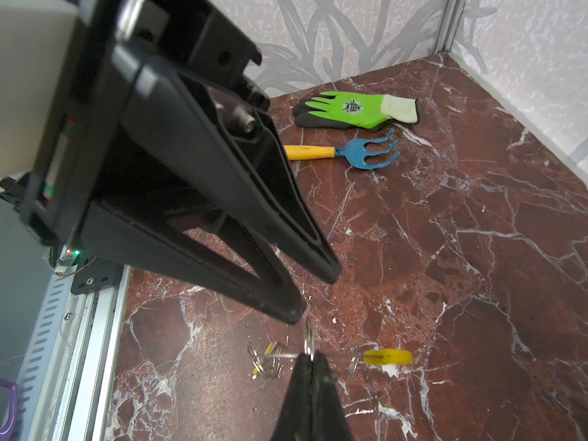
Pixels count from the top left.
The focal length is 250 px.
Prompt: Estimate how far the blue hand rake @ column 365, row 153 lies from the spot at pixel column 18, row 359 in the physical scene.
[A] 27.0 cm
[B] 129.7 cm
[C] 59.2 cm
[D] 284.2 cm
Response: C

Prompt: Which lies at the greater depth: the spot at pixel column 459, row 15 or the blue hand rake @ column 365, row 153?
[A] the blue hand rake @ column 365, row 153
[B] the spot at pixel column 459, row 15
Response: B

Prompt: Distance of the spot at pixel column 459, row 15 relative to the spot at pixel column 477, row 304?
[A] 19.7 cm
[B] 34.7 cm
[C] 61.0 cm
Response: C

Prompt: Would you say the spot at pixel column 457, row 248 sits under 23 cm away from the camera?
[A] No
[B] Yes
Response: A

Prompt: how far between the spot at pixel column 98, row 354 and the spot at pixel column 409, row 118
[A] 21.3 cm
[B] 42.6 cm
[C] 60.2 cm
[D] 30.1 cm
Response: C

Prompt: Could you estimate how far the spot at pixel column 322, row 258 is from the camera?
[A] 5.0 cm
[B] 9.0 cm
Response: B

Prompt: Checking: how far is the spot at pixel column 457, row 248 from the spot at pixel column 322, row 258?
[A] 50.8 cm
[B] 78.4 cm
[C] 32.9 cm
Response: C

